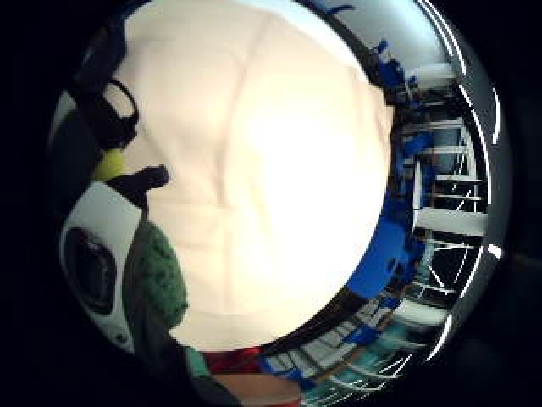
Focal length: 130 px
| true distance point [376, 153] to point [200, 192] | 0.48 metres |
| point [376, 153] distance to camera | 0.33 metres |
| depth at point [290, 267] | 0.22 metres |
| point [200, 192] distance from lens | 0.15 metres |
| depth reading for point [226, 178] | 0.16 metres |
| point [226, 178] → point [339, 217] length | 0.25 metres |
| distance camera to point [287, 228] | 0.21 metres |
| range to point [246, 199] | 0.18 metres |
